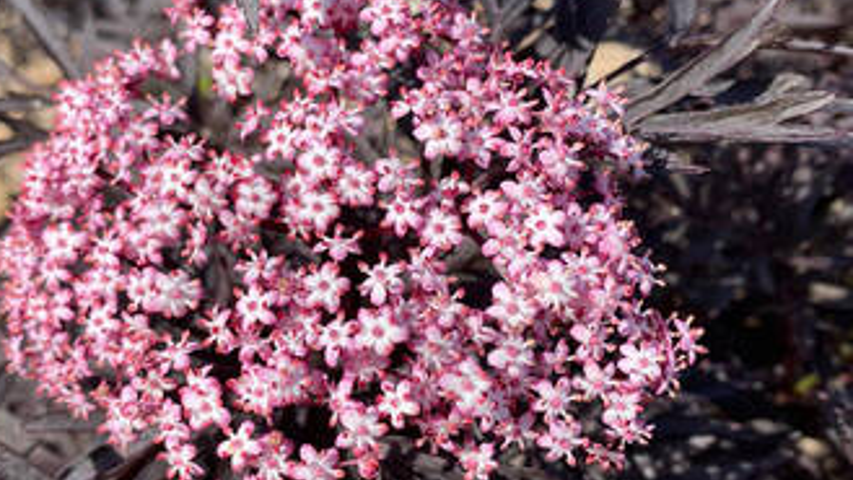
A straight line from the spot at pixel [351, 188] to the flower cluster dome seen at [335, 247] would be 1.3 cm long.
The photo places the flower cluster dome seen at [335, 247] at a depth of 33.4 cm.
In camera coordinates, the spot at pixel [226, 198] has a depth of 34.8 cm.
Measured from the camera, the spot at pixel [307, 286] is 33.0 cm away.
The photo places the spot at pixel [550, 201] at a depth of 32.6 cm.
